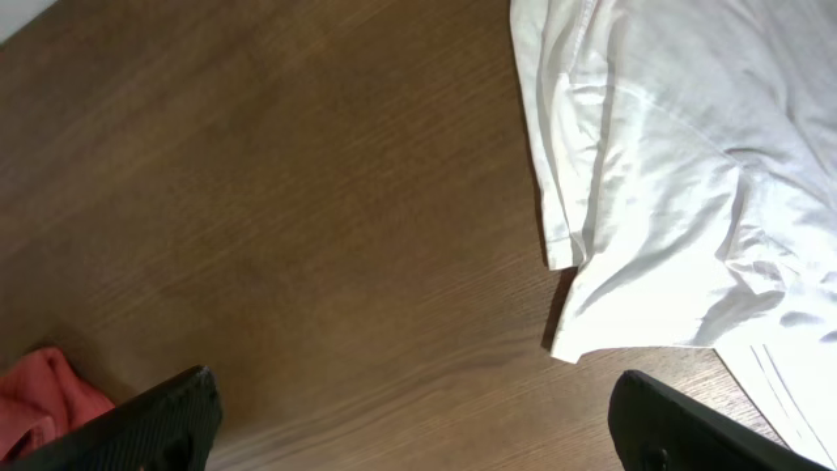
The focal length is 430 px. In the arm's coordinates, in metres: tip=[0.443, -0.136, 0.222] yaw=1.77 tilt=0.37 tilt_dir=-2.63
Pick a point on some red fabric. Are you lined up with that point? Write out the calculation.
Red fabric: at (50, 403)
Spot straight below the gripper: (451, 256)
Offset right in the image ≈ -0.345 m
Offset up in the image ≈ -0.134 m
Image right, in the arm's axes = (cos(yaw), sin(yaw)) = (cos(1.77), sin(1.77)) = (-0.198, 0.980)
Image up, in the arm's axes = (-sin(yaw), cos(yaw)) = (-0.980, -0.198)
Move = offset right * image right + offset up * image up = -0.345 * (-0.198, 0.980) + (-0.134) * (-0.980, -0.198) = (0.200, -0.312) m
Target = tip + move = (0.443, -0.136) + (0.200, -0.312) = (0.643, -0.448) m
Length of the move = sqrt(0.200^2 + (-0.312)^2) = 0.371 m
Lined up (within 0.02 m)? 0.371 >= 0.02, so no
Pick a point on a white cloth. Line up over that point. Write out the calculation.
White cloth: at (678, 87)
Spot straight below the gripper: (451, 256)
Offset right in the image ≈ 0.151 m
Offset up in the image ≈ 0.120 m
Image right, in the arm's axes = (cos(yaw), sin(yaw)) = (cos(1.77), sin(1.77)) = (-0.198, 0.980)
Image up, in the arm's axes = (-sin(yaw), cos(yaw)) = (-0.980, -0.198)
Move = offset right * image right + offset up * image up = 0.151 * (-0.198, 0.980) + 0.120 * (-0.980, -0.198) = (-0.147, 0.124) m
Target = tip + move = (0.443, -0.136) + (-0.147, 0.124) = (0.296, -0.012) m
Length of the move = sqrt((-0.147)^2 + 0.124^2) = 0.192 m
Lined up before the move (within 0.02 m)? 0.192 >= 0.02, so no
